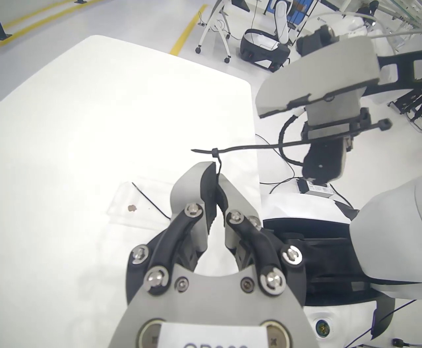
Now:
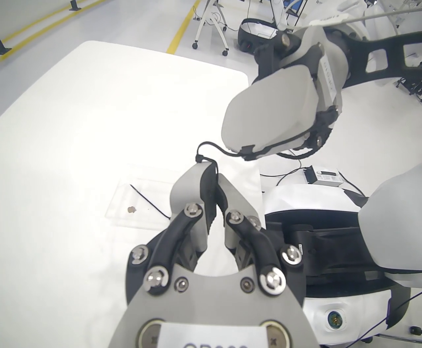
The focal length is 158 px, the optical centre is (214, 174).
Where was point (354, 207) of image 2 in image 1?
[344, 219]
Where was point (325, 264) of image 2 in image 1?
[314, 273]
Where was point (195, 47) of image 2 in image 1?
[198, 52]
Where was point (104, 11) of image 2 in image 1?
[109, 7]
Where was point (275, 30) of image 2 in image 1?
[277, 43]
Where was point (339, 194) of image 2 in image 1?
[330, 205]
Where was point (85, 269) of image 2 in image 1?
[81, 266]
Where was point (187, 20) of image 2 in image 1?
[192, 24]
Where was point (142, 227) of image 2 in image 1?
[142, 226]
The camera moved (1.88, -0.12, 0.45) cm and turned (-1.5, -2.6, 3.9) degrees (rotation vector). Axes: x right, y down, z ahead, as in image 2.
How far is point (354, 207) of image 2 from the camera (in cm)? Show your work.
Same point in image 1: (344, 219)
Lens distortion: too large to triangulate
Depth by eye ≈ 66.7 cm
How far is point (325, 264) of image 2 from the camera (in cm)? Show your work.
Same point in image 1: (314, 273)
Lens distortion: too large to triangulate
Depth by eye ≈ 59.0 cm
